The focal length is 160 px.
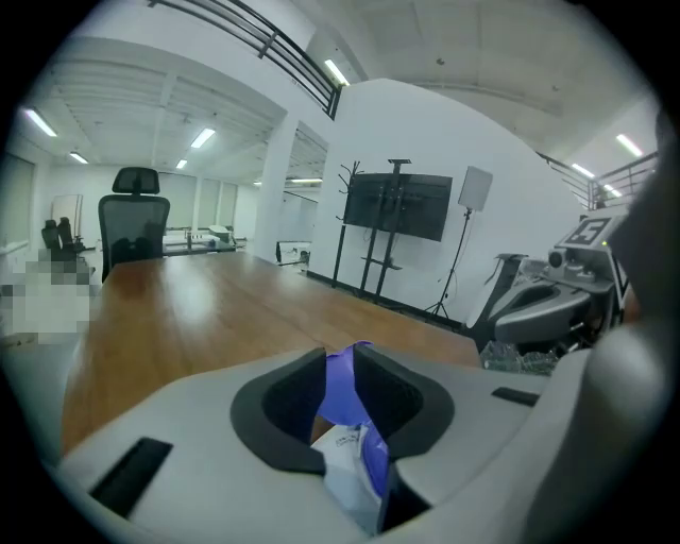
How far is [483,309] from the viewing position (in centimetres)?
117.8

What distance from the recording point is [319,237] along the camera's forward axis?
2566 millimetres

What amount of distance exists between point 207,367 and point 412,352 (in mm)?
324

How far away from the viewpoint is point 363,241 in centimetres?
221.1

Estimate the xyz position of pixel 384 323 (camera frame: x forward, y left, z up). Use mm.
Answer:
(345, -92, -121)

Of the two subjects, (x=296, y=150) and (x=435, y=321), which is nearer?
(x=435, y=321)

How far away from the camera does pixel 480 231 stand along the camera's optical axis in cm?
153.1

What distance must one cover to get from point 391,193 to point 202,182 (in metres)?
5.89

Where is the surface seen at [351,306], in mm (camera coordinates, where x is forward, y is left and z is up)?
(401, -21, -93)

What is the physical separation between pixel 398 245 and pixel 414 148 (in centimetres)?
135.4

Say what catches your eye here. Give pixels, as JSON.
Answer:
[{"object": "blue lid", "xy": [342, 393]}]

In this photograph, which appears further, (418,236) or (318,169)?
(318,169)

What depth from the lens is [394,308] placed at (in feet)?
6.46

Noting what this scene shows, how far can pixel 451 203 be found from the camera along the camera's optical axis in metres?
1.64

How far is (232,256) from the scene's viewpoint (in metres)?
0.62

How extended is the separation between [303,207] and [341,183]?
95.6cm

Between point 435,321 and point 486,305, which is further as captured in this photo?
point 435,321

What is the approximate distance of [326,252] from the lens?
253.0cm
